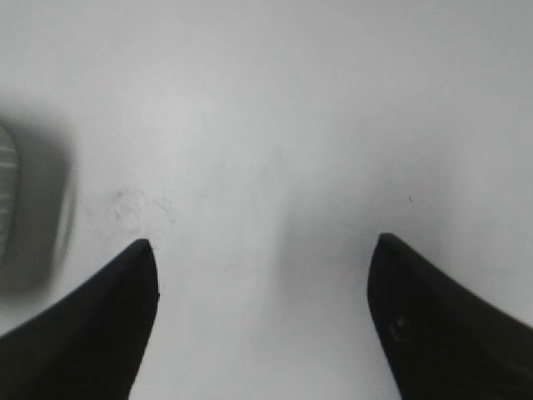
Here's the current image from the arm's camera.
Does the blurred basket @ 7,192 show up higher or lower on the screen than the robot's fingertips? Higher.
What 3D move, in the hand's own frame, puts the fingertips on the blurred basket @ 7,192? Left: 17.4 cm, down: 4.9 cm, forward: 16.1 cm.
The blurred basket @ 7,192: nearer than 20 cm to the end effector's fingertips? No.
